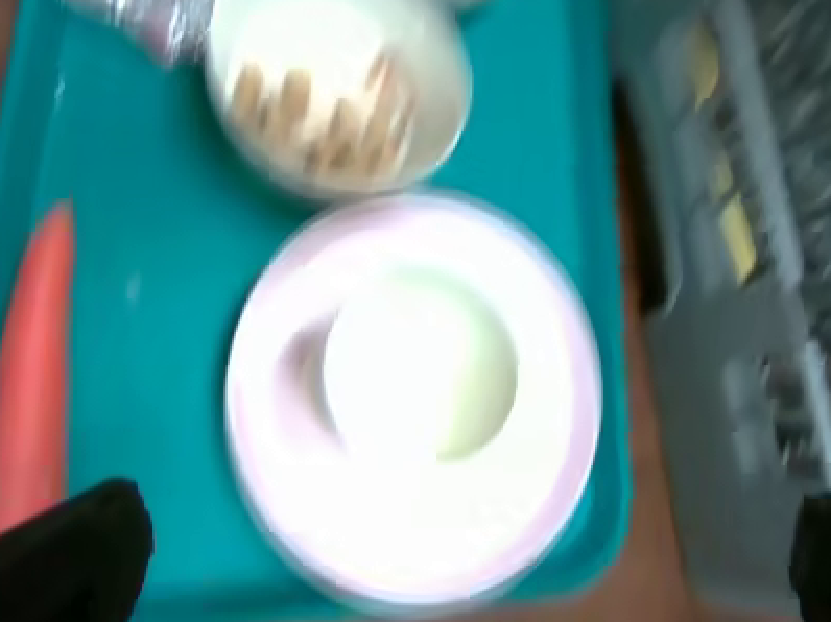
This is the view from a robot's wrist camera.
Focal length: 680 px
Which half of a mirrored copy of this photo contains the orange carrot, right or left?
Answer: Right.
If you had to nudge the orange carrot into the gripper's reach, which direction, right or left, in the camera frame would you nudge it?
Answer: Right.
